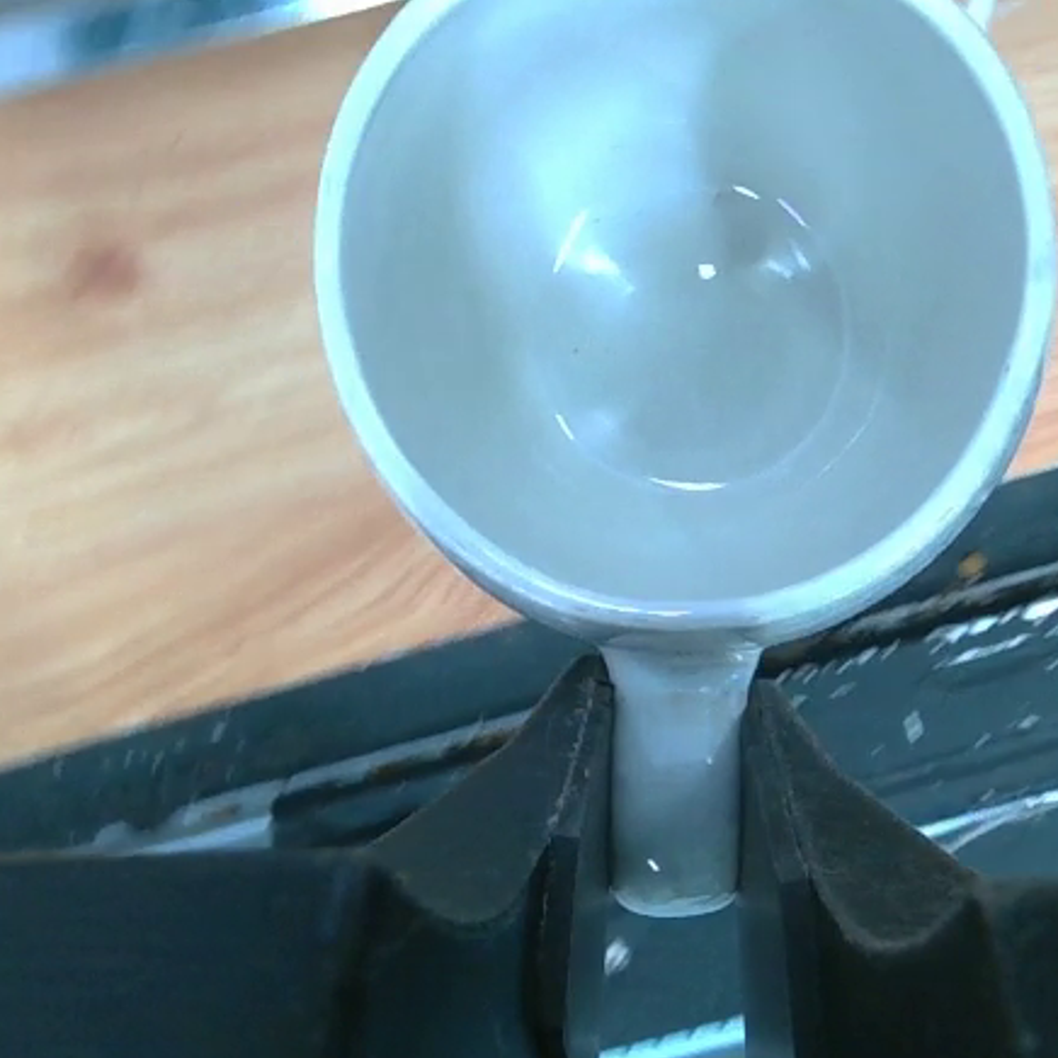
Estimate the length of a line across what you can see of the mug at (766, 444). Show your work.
Actual size ≈ 7.4 cm
Edge pixels: (362, 444), (1013, 444)
Size in the image = 1013 - 362 = 651 px
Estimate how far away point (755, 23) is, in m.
0.133
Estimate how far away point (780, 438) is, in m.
0.159
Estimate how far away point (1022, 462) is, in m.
0.277
